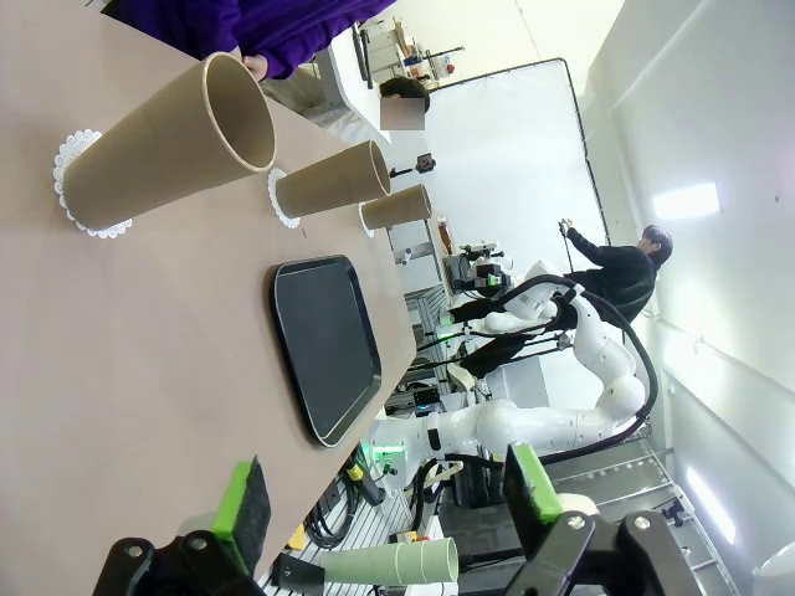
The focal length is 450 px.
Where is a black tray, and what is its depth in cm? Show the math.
Location: (318, 307)
Edges: (305, 261), (351, 424)
Apparent size = sqrt((351 - 305)**2 + (424 - 261)**2) = 169 px
Actual size ~ 26.2 cm
Distance from the camera = focal length * actual size / apparent size = 450 * 26.2 / 169 = 69.8 cm
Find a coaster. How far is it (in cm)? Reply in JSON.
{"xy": [291, 222], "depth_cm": 67.6}
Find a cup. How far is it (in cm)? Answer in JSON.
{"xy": [200, 135], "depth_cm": 22.6}
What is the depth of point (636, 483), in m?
3.434
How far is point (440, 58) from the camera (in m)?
3.718
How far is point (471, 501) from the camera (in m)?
2.961
